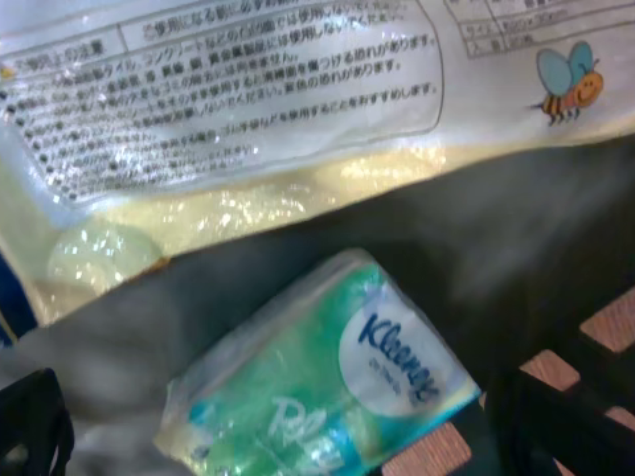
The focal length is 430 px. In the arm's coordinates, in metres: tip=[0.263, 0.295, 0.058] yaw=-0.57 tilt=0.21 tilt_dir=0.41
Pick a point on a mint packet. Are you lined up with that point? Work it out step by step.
Mint packet: pixel (334, 378)
Where the gripper would land: (271, 375)
Error right in the image ≈ 0.014 m
Error up in the image ≈ 0.000 m
Image right, in the arm's axes = (cos(yaw), sin(yaw)) = (cos(-0.57), sin(-0.57)) = (0.842, -0.540)
Image up, in the arm's axes = (-sin(yaw), cos(yaw)) = (0.540, 0.842)
Move = error right × image right + error up × image up = 0.014 × (0.842, -0.540) + 0.000 × (0.540, 0.842) = (0.012, -0.008) m
Goal = tip + move = (0.263, 0.295) + (0.012, -0.008) = (0.275, 0.287) m
Distance to move = √(0.012² + (-0.008)²) = 0.014 m
Lined up (within 0.02 m)? 0.014 < 0.02, so yes
